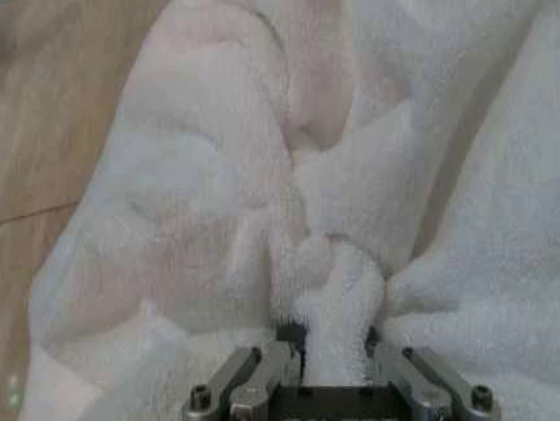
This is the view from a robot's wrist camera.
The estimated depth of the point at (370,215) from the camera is 0.190 m.
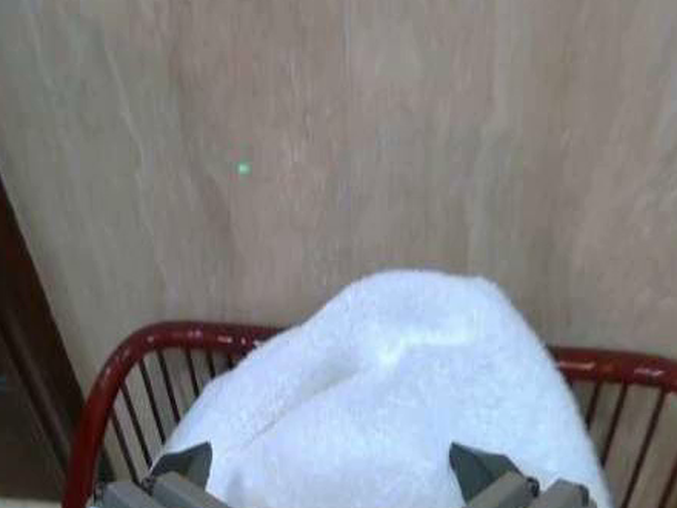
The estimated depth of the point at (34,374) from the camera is 0.373 m.
